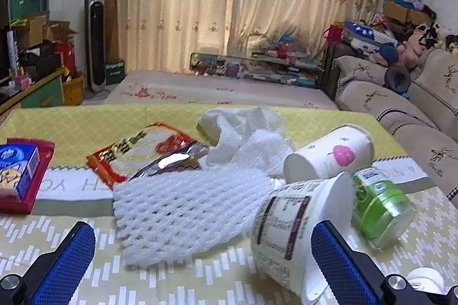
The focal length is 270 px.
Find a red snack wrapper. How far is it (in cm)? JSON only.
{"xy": [115, 162], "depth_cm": 27.5}
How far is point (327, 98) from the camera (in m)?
2.135
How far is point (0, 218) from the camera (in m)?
0.198
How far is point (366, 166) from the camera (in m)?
0.237
